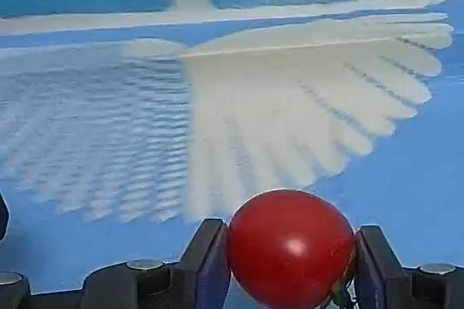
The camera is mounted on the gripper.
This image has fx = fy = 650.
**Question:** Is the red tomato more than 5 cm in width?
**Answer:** no

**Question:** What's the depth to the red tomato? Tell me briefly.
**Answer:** About 13.0 cm.

